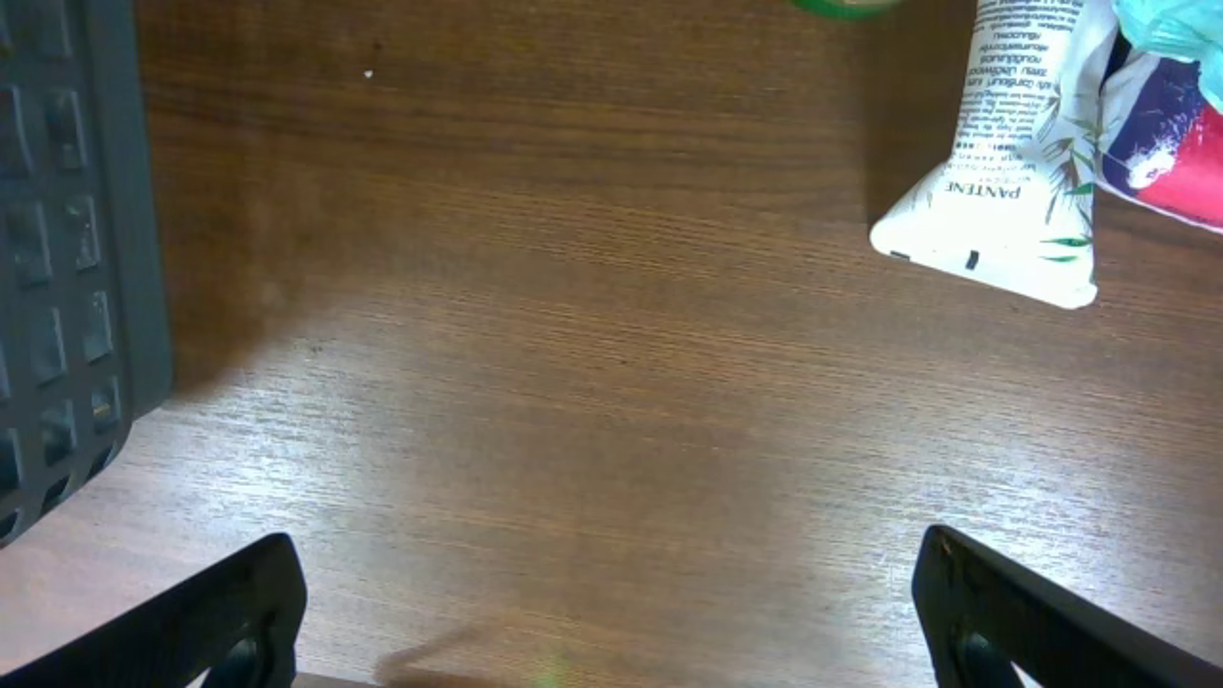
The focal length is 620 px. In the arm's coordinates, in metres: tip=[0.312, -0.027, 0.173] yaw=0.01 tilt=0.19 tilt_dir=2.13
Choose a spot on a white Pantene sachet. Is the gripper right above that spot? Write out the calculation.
White Pantene sachet: at (990, 220)
Spot straight below the gripper: (653, 301)
Offset right in the image ≈ 0.113 m
Offset up in the image ≈ 0.042 m
Image right, in the arm's axes = (cos(yaw), sin(yaw)) = (cos(0.01), sin(0.01)) = (1.000, 0.010)
Image up, in the arm's axes = (-sin(yaw), cos(yaw)) = (-0.010, 1.000)
Move = offset right * image right + offset up * image up = 0.113 * (1.000, 0.010) + 0.042 * (-0.010, 1.000) = (0.113, 0.043) m
New position = tip + move = (0.312, -0.027) + (0.113, 0.043) = (0.425, 0.016) m
Length of the move = sqrt(0.113^2 + 0.043^2) = 0.121 m
Lined up (within 0.02 m)? 0.121 >= 0.02, so no
